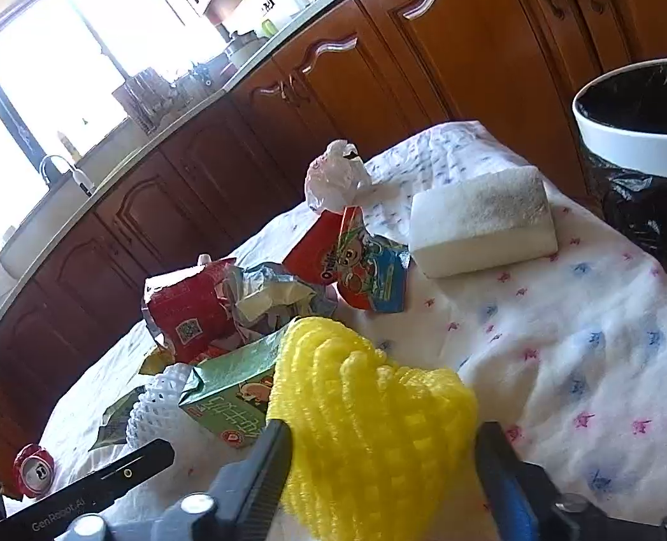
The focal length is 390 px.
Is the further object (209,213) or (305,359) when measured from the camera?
(209,213)

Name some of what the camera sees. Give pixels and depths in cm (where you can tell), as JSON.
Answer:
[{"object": "crushed red can", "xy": [34, 469]}, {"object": "yellow foam net", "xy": [367, 399]}, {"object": "white foam block", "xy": [481, 221], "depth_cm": 19.3}]

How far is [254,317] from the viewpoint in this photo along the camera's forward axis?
0.228 m

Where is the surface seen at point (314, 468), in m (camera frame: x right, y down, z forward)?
(-0.007, 0.061, 0.111)

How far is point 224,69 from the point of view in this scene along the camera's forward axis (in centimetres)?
180.3

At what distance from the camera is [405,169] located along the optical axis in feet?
1.292

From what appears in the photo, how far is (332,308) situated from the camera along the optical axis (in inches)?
9.47

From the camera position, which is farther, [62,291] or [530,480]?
[62,291]

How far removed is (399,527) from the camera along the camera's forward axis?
9.5 cm

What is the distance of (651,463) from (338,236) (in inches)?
8.09

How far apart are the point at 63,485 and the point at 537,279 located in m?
0.537

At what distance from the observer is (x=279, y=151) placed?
62.87 inches

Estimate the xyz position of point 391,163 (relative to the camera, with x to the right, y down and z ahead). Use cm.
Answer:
(6.3, -12.2, 43.0)

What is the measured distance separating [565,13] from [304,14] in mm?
688

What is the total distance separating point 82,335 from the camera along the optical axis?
1.390m

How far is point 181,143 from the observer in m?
1.491

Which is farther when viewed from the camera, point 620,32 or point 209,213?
point 209,213

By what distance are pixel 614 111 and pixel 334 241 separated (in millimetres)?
290
